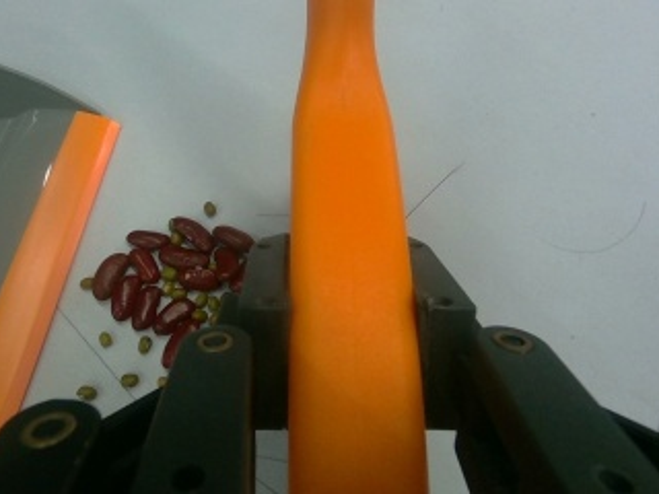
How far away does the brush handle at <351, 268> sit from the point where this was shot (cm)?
Roughly 8.6 centimeters from the viewpoint.
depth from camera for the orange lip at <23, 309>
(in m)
I'd say 0.134 meters.
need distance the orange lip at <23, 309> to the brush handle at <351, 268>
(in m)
About 0.113 meters, straight-line.
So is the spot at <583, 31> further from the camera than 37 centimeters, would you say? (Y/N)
N.
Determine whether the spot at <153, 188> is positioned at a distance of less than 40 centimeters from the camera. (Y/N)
Y.
